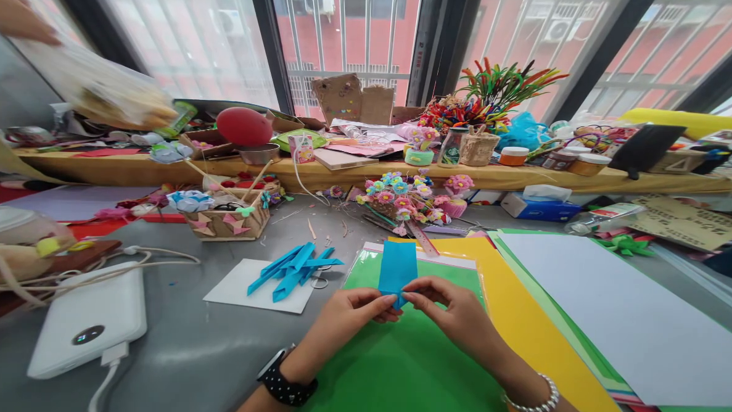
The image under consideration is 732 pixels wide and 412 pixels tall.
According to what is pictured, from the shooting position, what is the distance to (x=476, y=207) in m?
0.581

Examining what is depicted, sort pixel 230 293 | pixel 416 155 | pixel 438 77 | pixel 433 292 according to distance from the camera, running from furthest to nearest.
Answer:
1. pixel 438 77
2. pixel 416 155
3. pixel 230 293
4. pixel 433 292

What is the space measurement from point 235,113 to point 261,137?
0.076 metres

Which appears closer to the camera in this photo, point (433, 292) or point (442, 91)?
point (433, 292)

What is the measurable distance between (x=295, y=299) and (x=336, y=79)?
3.580 ft

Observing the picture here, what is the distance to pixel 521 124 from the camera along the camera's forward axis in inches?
21.96

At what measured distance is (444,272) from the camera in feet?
1.128

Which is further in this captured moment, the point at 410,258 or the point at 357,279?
the point at 357,279

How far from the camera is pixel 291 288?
1.003ft

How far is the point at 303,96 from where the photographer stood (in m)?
0.980

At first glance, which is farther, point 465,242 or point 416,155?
point 416,155

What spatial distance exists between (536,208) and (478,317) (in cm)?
46.3

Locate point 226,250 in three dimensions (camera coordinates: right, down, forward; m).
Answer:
(-0.254, 0.108, 0.375)

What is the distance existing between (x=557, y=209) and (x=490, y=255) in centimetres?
31.5

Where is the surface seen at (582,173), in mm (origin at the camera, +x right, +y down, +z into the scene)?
(554, -111, 470)

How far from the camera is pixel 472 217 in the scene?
0.516 m

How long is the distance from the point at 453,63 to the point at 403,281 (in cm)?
110.7

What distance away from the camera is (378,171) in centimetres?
47.7

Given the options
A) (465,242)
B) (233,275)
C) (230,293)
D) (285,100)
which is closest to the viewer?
(230,293)

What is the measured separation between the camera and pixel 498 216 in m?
0.526

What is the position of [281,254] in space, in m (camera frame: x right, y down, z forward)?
(-0.156, 0.118, 0.377)

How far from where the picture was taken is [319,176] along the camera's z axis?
525mm

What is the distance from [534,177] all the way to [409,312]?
53.1cm
